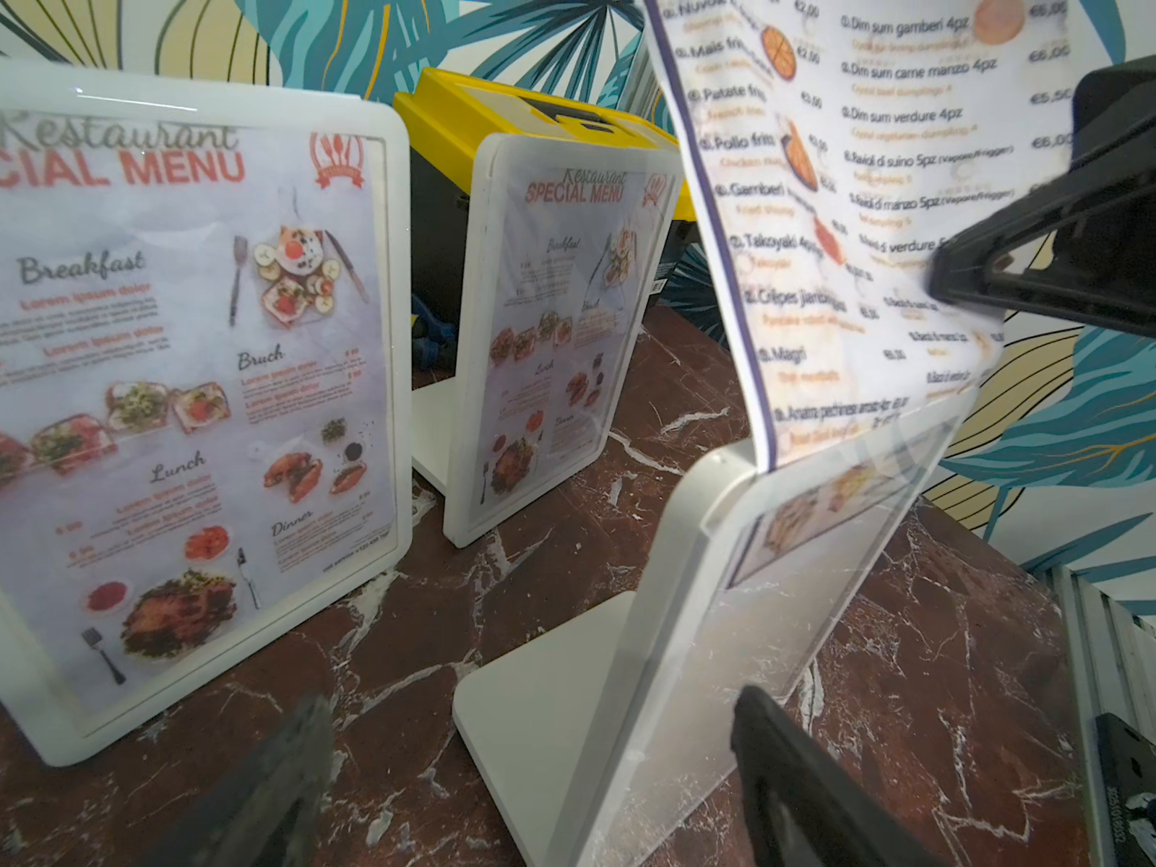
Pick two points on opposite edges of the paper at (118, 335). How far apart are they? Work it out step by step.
Real size ≈ 20.4 cm
Opposite edges: (118, 120), (118, 712)
Size in pixels = 712 - 120 = 592 px
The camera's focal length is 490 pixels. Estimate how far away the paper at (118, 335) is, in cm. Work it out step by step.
Distance = focal length * real size / size in pixels = 490 * 20.4 / 592 = 16.9 cm
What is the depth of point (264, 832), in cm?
7.1
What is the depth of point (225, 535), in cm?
20.2
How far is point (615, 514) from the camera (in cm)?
38.6
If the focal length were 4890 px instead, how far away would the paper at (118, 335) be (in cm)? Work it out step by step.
Distance = focal length * real size / size in pixels = 4890 * 20.4 / 592 = 168.5 cm
